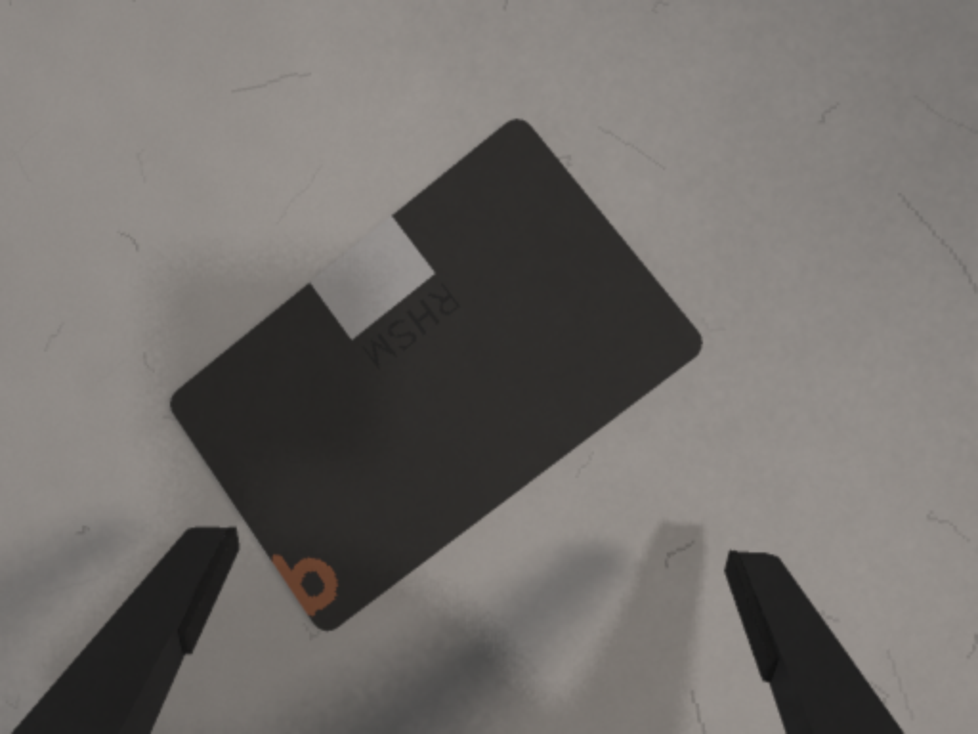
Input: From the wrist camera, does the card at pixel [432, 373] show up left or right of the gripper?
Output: Left.
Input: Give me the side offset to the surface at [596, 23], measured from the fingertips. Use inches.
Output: 0.7 in right.
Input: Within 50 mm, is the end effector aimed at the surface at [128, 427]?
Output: No.
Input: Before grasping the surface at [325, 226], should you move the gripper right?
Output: No.
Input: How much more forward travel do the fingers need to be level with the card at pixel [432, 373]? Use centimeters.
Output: 3.5 cm.
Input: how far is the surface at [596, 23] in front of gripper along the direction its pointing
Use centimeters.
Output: 6.6 cm.
